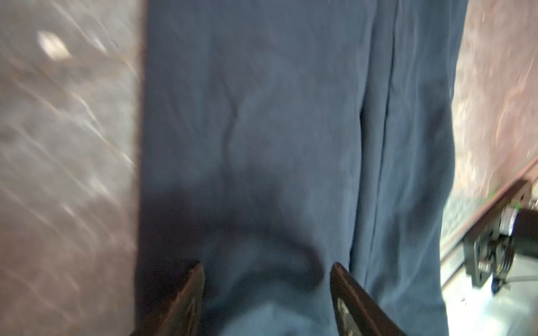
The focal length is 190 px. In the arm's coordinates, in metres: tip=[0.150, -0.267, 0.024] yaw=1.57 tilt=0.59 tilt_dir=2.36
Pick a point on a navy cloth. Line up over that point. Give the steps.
Navy cloth: pixel (262, 131)
Going straight down, the gripper lands at: (253, 259)
Gap right in the image ≈ 0.002 m
Gap up in the image ≈ 0.067 m
Image right, in the arm's axes = (cos(yaw), sin(yaw)) = (cos(1.57), sin(1.57)) = (0.001, 1.000)
Image up, in the arm's axes = (-sin(yaw), cos(yaw)) = (-1.000, 0.001)
Move = gap right × image right + gap up × image up = 0.002 × (0.001, 1.000) + 0.067 × (-1.000, 0.001) = (-0.067, 0.002) m
Goal = tip + move = (0.150, -0.267) + (-0.067, 0.002) = (0.083, -0.265) m
Length of the move = √((-0.067)² + 0.002²) = 0.067 m
Lined up to begin with (within 0.02 m)? 0.067 ≥ 0.02, so no
